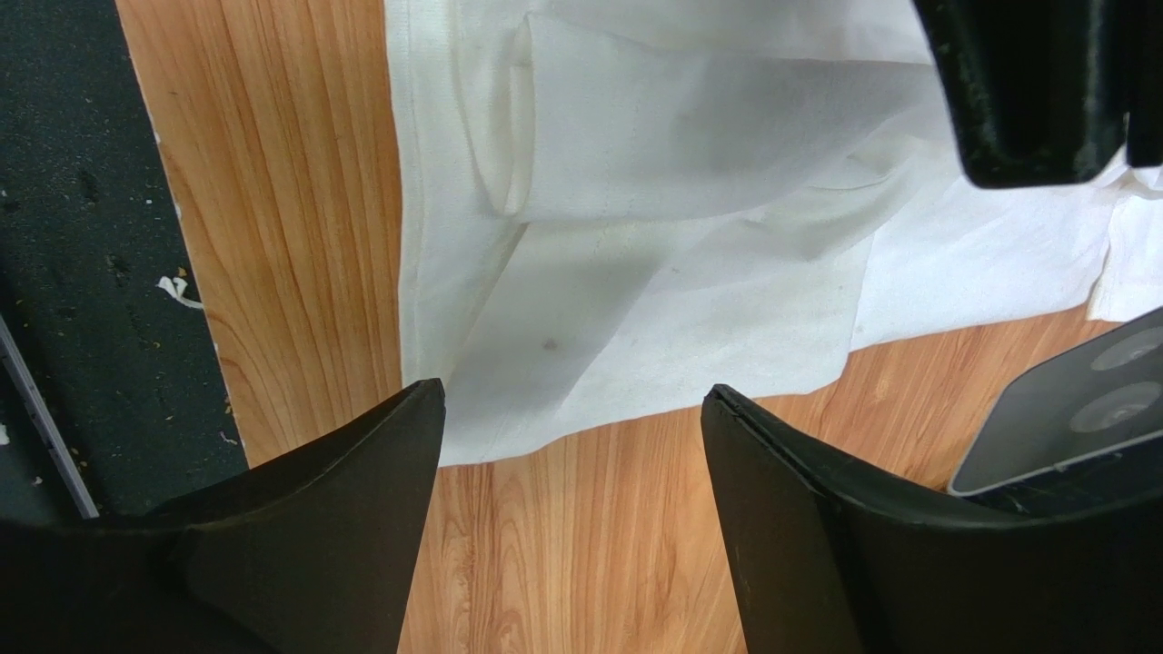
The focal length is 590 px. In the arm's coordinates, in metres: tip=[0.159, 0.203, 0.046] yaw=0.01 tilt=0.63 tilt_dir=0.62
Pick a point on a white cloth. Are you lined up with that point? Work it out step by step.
White cloth: pixel (696, 216)
Spot straight below the gripper: (531, 350)
Error right in the picture ≈ 0.039 m
Error up in the picture ≈ 0.038 m
Picture right, in the arm's axes = (cos(yaw), sin(yaw)) = (cos(0.01), sin(0.01)) = (1.000, 0.010)
Picture up, in the arm's axes = (-sin(yaw), cos(yaw)) = (-0.010, 1.000)
Move = error right · picture right + error up · picture up = 0.039 · (1.000, 0.010) + 0.038 · (-0.010, 1.000) = (0.039, 0.038) m
Target = tip + move = (0.159, 0.203) + (0.039, 0.038) = (0.198, 0.241) m
Distance to move = √(0.039² + 0.038²) = 0.054 m
Lined up (within 0.02 m)? 0.054 ≥ 0.02, so no
